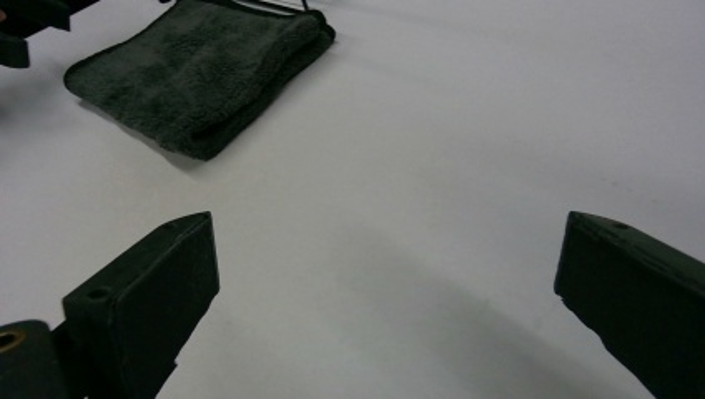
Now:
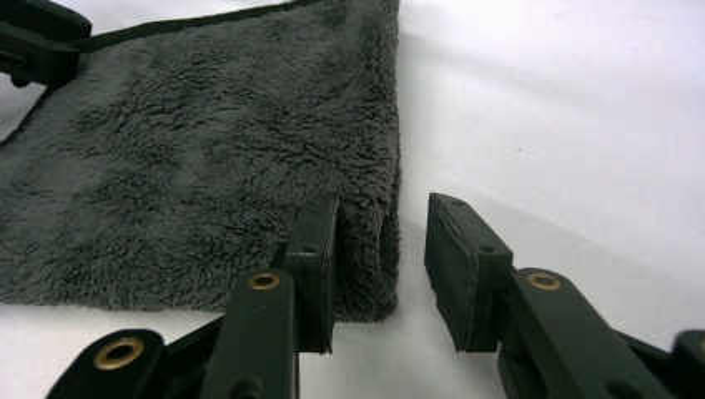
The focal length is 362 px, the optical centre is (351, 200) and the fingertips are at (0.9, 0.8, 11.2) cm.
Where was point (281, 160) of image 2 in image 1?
[222, 92]
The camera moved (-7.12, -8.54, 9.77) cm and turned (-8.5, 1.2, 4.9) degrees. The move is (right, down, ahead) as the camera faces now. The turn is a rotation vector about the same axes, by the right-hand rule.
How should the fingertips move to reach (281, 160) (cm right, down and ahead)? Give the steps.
Same point in image 1: (222, 92)
Lens distortion: small
Corrected for the turn = (222, 92) rotated by (8.5, -1.2, -4.9) degrees = (194, 42)
Disparity in y = 42 - 160 = -118 px
Pixels from centre = 42 - 200 = -158 px
Depth = (focal length × move down - pixels from centre × move ahead) / disparity = (362 × (-8.54) - (-158) × 9.77) / (-118) = (-3091.48 - (-1543.66)) / (-118) = -1547.82 / (-118) = 13.1 cm
Right of the camera = (x - centre x) × depth / focal length = (281 - 351) × 13.1 / 362 = -2.5 cm
Down from the camera = (y - centre y) × depth / focal length = (160 - 200) × 13.1 / 362 = -1.4 cm
From the fingertips = (right, down, depth) - fingertips = (-2.5, -1.4, 13.1) - (0.9, 0.8, 11.2) = (-3.4, -2.2, 1.9) cm
Would closing now pinch that exact spot? no
